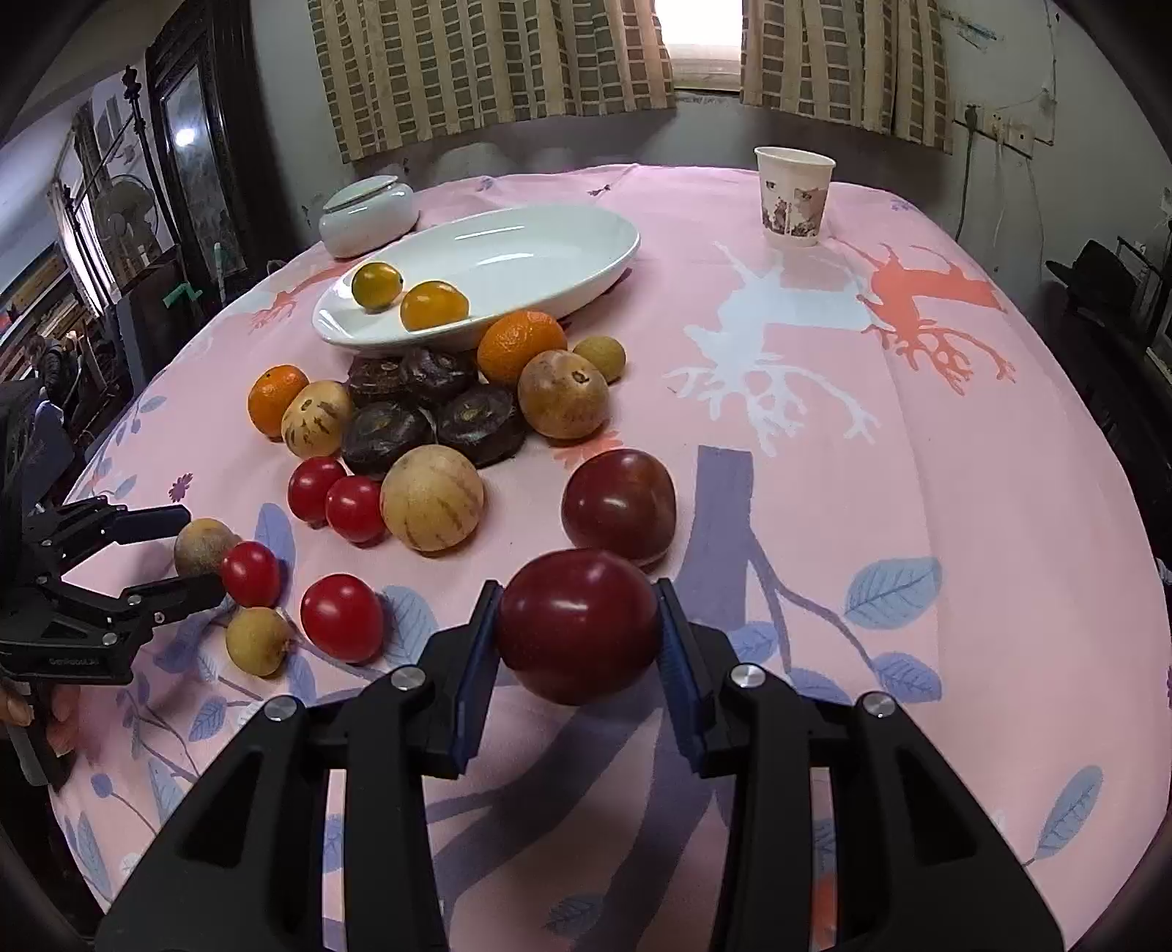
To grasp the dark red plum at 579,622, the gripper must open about 3.8 cm.
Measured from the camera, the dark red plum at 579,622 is 9.4 cm away.
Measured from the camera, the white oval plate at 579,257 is 33.2 cm away.
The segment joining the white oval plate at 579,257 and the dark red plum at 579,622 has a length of 31.6 cm.
